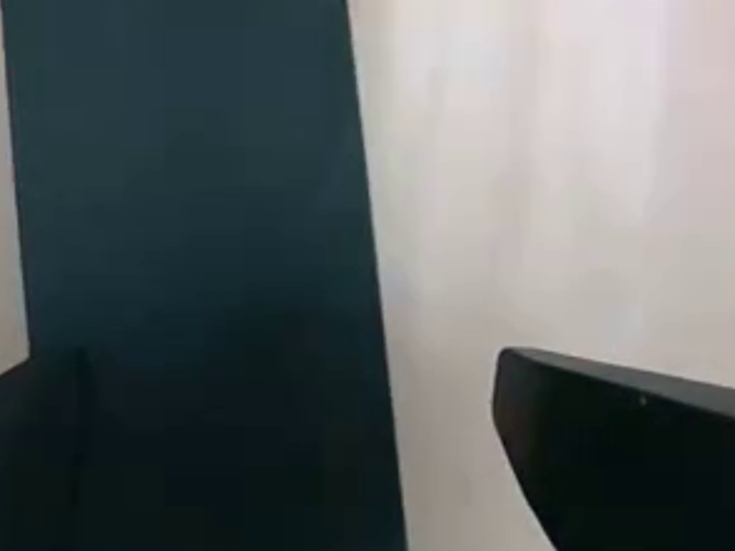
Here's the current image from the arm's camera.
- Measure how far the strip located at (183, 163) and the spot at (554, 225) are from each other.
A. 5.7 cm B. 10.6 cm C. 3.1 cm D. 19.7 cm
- A.
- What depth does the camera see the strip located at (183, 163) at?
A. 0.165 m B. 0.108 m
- B.
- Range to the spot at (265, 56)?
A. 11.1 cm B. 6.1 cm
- A.
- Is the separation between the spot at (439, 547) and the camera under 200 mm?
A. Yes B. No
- A.
